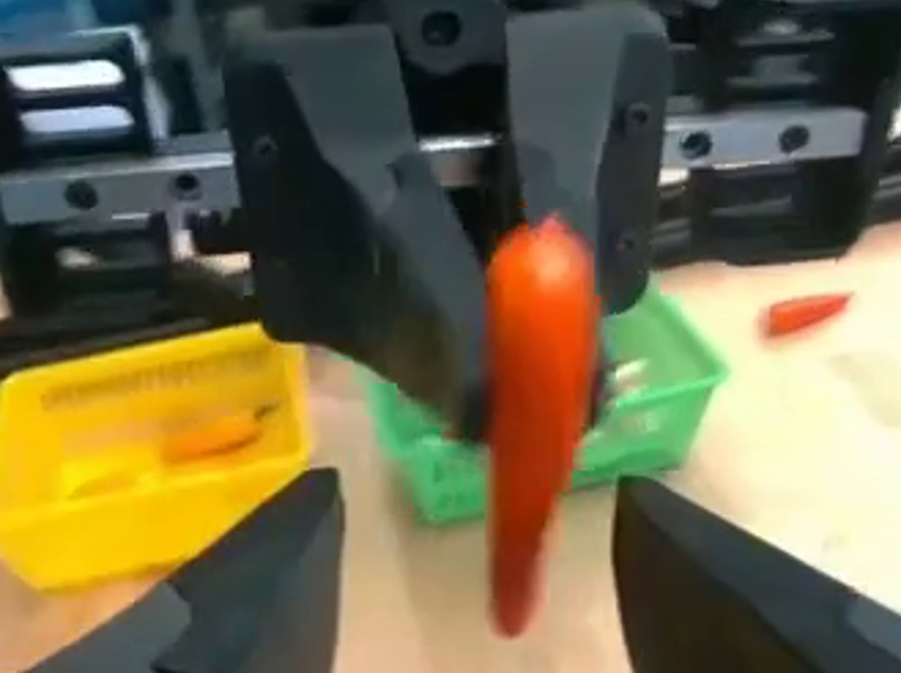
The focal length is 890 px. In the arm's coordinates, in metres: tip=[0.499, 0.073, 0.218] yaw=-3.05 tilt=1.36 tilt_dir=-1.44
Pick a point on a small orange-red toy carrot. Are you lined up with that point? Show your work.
Small orange-red toy carrot: pixel (546, 310)
Going straight down, the gripper lands at: (489, 506)
Gap right in the picture ≈ 0.010 m
Gap up in the picture ≈ -0.001 m
Picture right, in the arm's axes = (cos(yaw), sin(yaw)) = (cos(-3.05), sin(-3.05)) = (-0.996, -0.091)
Picture up, in the arm's axes = (-sin(yaw), cos(yaw)) = (0.091, -0.996)
Move = gap right * picture right + gap up * picture up = 0.010 * (-0.996, -0.091) + (-0.001) * (0.091, -0.996) = (-0.010, 0.000) m
New position = tip + move = (0.499, 0.073) + (-0.010, 0.000) = (0.489, 0.073) m
Distance to move = sqrt((-0.010)^2 + 0.000^2) = 0.010 m
Lined up (within 0.02 m)? 0.010 < 0.02, so yes
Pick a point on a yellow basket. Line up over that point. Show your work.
Yellow basket: pixel (108, 447)
Going straight down, the gripper lands at: (489, 506)
Gap right in the picture ≈ -0.208 m
Gap up in the picture ≈ 0.288 m
Picture right, in the arm's axes = (cos(yaw), sin(yaw)) = (cos(-3.05), sin(-3.05)) = (-0.996, -0.091)
Picture up, in the arm's axes = (-sin(yaw), cos(yaw)) = (0.091, -0.996)
Move = gap right * picture right + gap up * picture up = -0.208 * (-0.996, -0.091) + 0.288 * (0.091, -0.996) = (0.233, -0.268) m
New position = tip + move = (0.499, 0.073) + (0.233, -0.268) = (0.732, -0.195) m
Distance to move = sqrt(0.233^2 + (-0.268)^2) = 0.355 m
Lined up before the move (within 0.02 m)? 0.355 >= 0.02, so no
